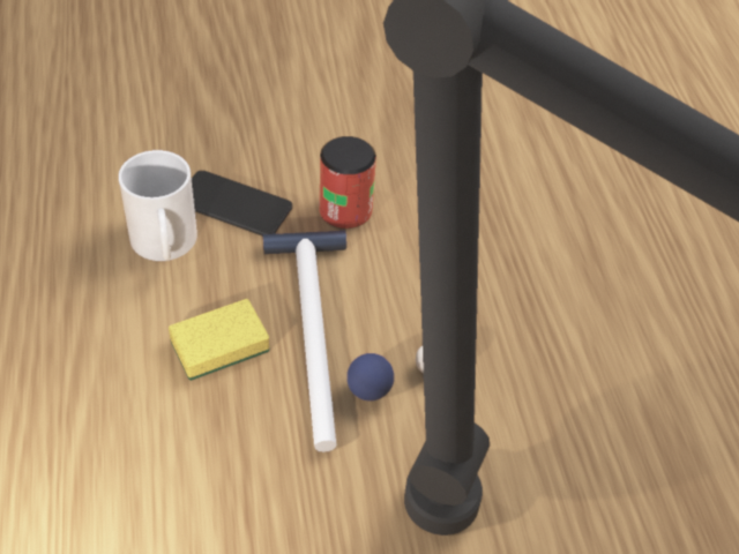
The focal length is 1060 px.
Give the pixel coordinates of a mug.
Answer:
[163, 216]

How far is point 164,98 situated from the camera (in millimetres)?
1608

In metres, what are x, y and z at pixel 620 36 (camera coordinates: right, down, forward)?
(0.420, -0.403, 1.767)

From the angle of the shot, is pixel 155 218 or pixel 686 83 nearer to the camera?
pixel 155 218

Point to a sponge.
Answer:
[218, 339]

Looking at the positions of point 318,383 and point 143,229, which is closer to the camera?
point 318,383

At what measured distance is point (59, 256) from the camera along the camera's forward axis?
1391 mm

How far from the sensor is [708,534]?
3.837 feet

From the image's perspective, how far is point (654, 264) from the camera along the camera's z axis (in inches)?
56.35

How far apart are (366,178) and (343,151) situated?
0.05 meters

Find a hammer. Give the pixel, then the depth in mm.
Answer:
[312,321], 1307 mm

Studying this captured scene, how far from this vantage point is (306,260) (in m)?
1.37

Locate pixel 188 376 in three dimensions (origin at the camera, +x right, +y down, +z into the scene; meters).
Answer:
(-0.217, 0.120, 1.268)

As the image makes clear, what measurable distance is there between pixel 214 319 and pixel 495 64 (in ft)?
2.24

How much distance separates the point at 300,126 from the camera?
5.189 feet

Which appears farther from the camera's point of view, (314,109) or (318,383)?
(314,109)

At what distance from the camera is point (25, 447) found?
3.942 ft

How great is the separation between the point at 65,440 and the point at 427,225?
1.922 ft

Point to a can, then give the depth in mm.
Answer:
(346,181), 1375 mm

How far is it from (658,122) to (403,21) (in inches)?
7.10

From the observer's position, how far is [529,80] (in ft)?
2.30
